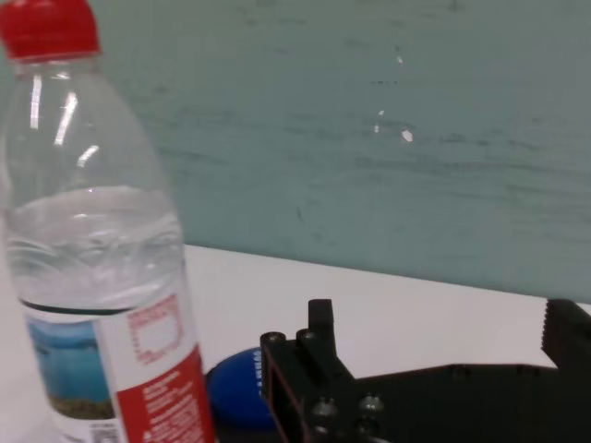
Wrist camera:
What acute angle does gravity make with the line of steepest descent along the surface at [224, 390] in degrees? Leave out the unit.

75

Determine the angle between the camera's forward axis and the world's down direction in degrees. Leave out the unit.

70

